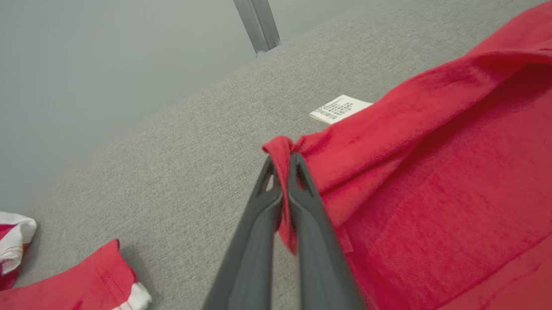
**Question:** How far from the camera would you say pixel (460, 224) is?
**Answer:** 12.9 centimeters

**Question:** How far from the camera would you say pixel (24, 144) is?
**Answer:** 54.2 centimeters

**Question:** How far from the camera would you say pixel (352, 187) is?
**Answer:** 13.1 centimeters

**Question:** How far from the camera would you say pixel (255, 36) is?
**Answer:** 61.1 centimeters

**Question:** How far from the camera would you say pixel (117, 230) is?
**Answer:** 20.4 centimeters

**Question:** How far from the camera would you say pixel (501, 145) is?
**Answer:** 14.7 centimeters

